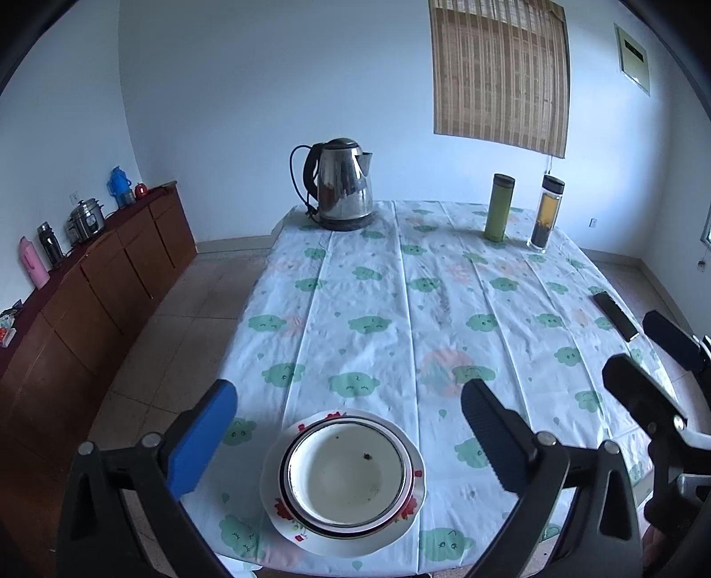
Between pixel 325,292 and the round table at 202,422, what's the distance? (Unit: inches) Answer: round table not found
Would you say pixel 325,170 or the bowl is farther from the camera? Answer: pixel 325,170
